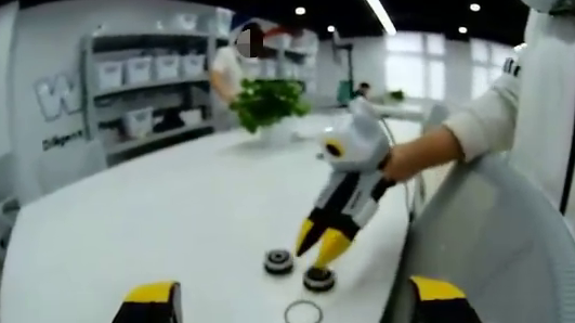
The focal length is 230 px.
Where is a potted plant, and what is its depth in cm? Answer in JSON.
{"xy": [264, 102], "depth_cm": 89.3}
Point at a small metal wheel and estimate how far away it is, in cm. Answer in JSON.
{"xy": [278, 262], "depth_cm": 30.3}
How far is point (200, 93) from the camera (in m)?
2.881
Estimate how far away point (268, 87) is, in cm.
90.2
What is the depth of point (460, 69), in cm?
347.3
